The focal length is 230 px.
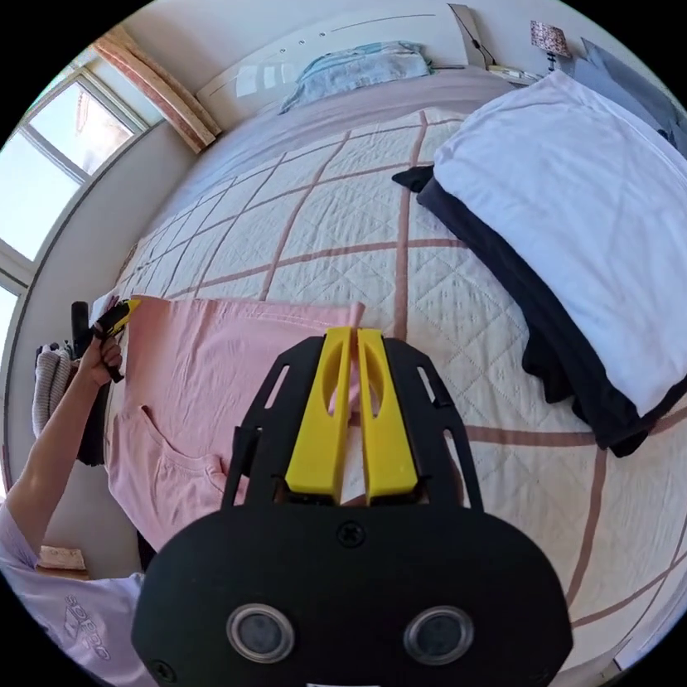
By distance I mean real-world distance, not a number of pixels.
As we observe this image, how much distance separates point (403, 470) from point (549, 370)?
13.4cm

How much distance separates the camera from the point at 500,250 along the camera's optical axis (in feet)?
0.467

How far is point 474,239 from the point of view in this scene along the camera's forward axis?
16.4cm

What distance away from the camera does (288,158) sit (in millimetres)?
428

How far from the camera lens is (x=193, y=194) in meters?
0.666

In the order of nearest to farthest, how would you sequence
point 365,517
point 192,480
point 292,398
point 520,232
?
point 365,517 → point 292,398 → point 520,232 → point 192,480

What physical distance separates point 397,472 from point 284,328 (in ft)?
0.640

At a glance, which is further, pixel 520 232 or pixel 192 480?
pixel 192 480

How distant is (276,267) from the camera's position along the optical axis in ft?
0.903

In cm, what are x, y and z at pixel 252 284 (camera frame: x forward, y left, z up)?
(28.1, 11.6, 7.6)

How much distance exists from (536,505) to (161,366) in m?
0.483

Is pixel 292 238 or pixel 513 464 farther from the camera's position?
pixel 292 238

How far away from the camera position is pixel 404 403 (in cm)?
7.9

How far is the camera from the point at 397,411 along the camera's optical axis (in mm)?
77

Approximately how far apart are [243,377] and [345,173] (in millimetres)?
329

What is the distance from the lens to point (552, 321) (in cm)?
11.3

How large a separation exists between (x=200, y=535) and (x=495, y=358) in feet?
0.620

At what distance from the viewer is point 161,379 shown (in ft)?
0.978

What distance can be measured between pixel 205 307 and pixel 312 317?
19.5 centimetres

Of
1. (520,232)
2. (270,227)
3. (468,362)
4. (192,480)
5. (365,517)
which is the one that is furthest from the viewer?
(270,227)

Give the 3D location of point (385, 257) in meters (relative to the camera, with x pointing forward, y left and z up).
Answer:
(0.218, -0.041, 0.085)

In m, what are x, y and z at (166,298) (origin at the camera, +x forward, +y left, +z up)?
(0.388, 0.357, 0.096)

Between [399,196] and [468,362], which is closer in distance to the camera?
[468,362]
